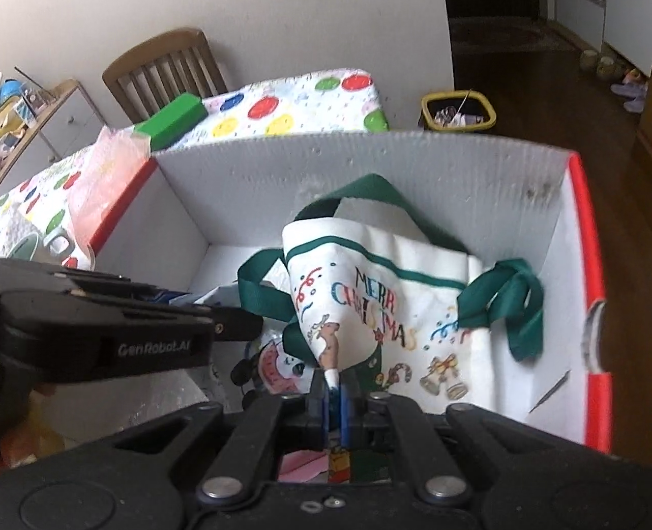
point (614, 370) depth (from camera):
77 centimetres.
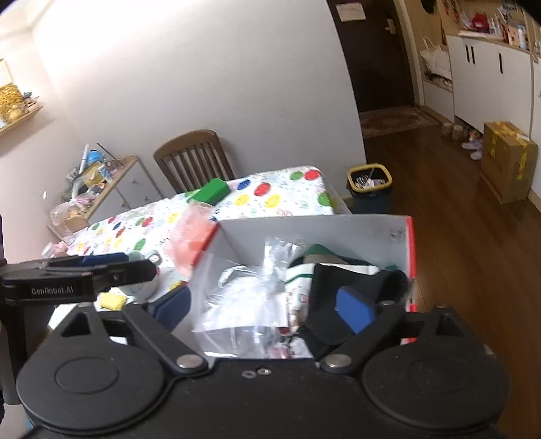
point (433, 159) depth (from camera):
159 centimetres.
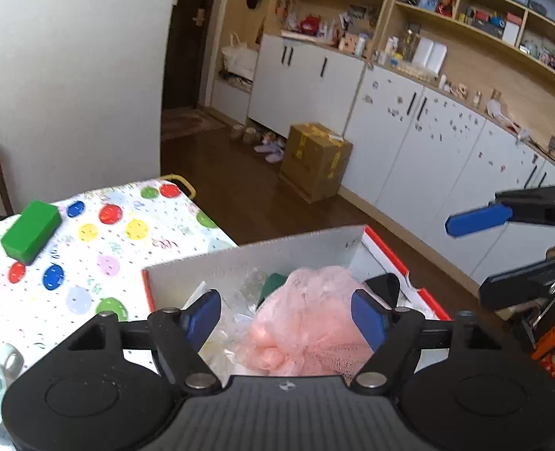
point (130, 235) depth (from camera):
41 centimetres.
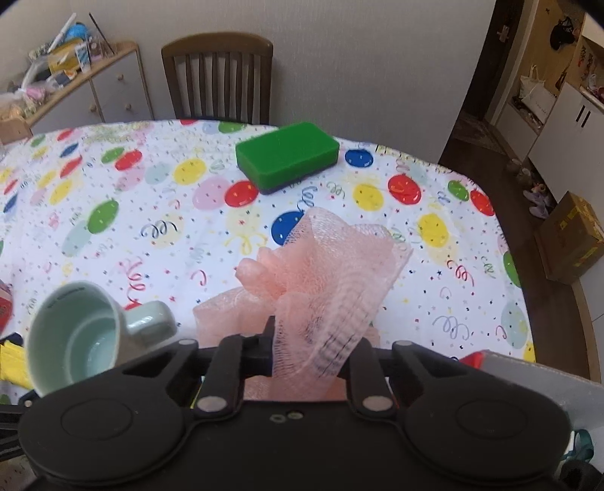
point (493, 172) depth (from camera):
165 centimetres.
